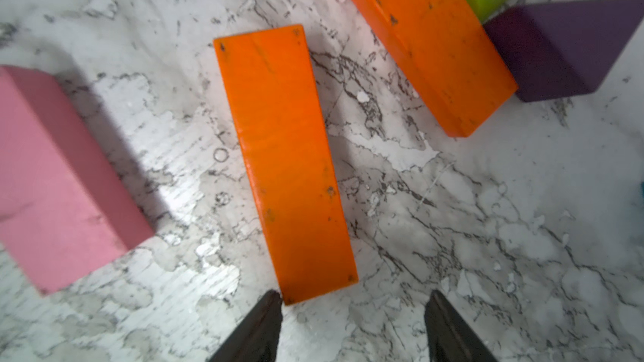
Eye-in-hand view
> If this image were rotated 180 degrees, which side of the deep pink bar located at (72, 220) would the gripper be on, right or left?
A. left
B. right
A
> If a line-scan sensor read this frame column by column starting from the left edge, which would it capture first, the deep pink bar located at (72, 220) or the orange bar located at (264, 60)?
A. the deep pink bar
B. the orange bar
A
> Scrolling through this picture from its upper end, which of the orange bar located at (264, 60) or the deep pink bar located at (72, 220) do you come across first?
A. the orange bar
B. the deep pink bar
A
